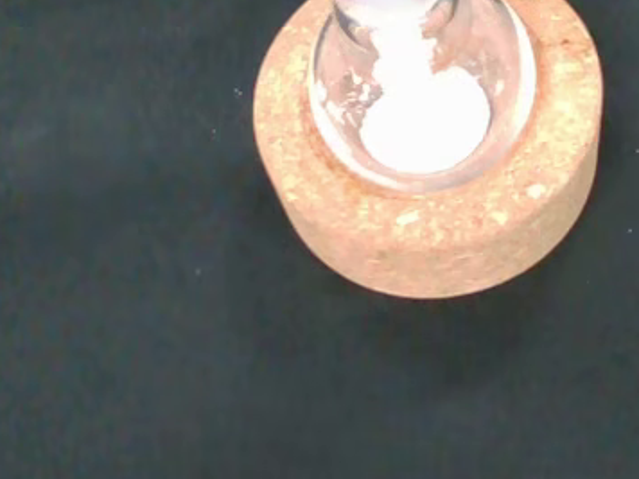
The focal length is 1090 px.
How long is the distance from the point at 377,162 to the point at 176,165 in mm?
69

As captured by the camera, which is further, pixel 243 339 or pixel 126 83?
pixel 126 83

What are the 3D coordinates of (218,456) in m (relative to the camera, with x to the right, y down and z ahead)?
(-0.023, 0.049, 0.249)

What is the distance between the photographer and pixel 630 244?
253 millimetres

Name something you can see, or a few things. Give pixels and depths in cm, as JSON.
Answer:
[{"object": "round-bottom flask", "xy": [419, 83], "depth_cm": 22.7}]

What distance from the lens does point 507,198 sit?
23.3 centimetres

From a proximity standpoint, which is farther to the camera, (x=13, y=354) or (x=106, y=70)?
(x=106, y=70)

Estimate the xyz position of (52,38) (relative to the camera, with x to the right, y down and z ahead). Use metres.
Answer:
(-0.074, -0.056, 0.310)

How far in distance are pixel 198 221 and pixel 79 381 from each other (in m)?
0.05

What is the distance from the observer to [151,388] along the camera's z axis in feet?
0.85

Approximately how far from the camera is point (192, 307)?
0.874 feet

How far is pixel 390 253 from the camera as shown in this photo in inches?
9.30

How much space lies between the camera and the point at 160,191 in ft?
0.93

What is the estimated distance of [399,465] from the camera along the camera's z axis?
24.1cm

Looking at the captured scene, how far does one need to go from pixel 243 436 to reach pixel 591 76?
0.11 m

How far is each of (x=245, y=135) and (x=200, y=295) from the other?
0.04 meters

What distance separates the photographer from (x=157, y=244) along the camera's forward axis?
0.28 meters

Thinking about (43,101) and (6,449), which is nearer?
(6,449)
